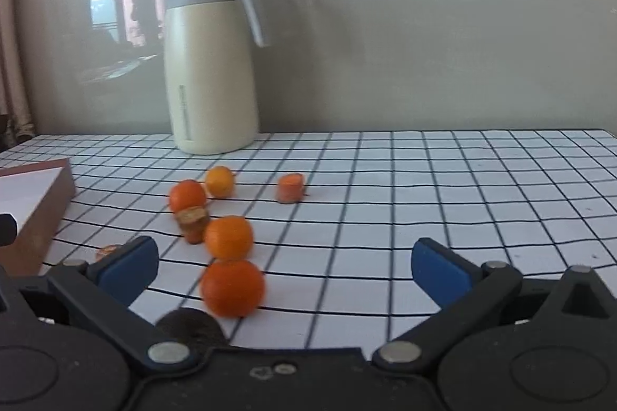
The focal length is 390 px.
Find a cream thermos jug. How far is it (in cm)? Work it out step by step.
Position in the image: (211, 100)
Opposite edges: (164, 58), (250, 56)
Size in pixels = √((250 - 164)² + (58 - 56)²) = 86 px
True size ≈ 12.6 cm
Distance = focal length × true size / size in pixels = 390 × 12.6 / 86 = 57.1 cm
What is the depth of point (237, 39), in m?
0.541
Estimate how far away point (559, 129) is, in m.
0.550
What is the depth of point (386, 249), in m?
0.302
